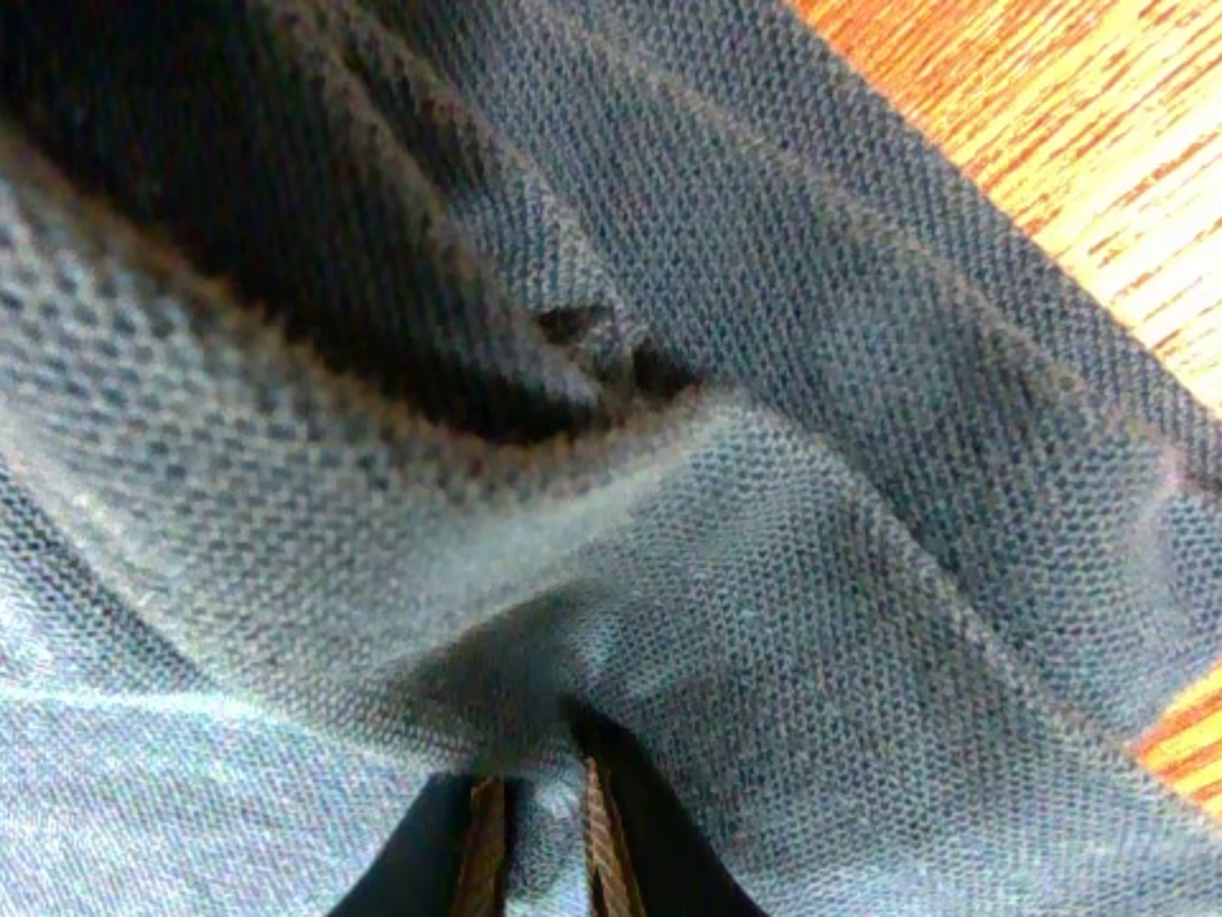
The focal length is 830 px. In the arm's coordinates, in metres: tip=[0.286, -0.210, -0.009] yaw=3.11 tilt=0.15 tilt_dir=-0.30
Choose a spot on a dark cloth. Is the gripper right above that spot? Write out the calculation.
Dark cloth: pixel (421, 368)
Where the gripper would land: (561, 758)
Offset right in the picture ≈ -0.012 m
Offset up in the picture ≈ 0.048 m
Picture right, in the arm's axes = (cos(yaw), sin(yaw)) = (cos(3.11), sin(3.11)) = (-1.000, 0.032)
Picture up, in the arm's axes = (-sin(yaw), cos(yaw)) = (-0.032, -1.000)
Move = offset right * picture right + offset up * picture up = -0.012 * (-1.000, 0.032) + 0.048 * (-0.032, -1.000) = (0.010, -0.048) m
New position = tip + move = (0.286, -0.210) + (0.010, -0.048) = (0.296, -0.258) m
Distance to move = sqrt(0.010^2 + (-0.048)^2) = 0.049 m
Lined up (within 0.02 m)? 0.049 >= 0.02, so no
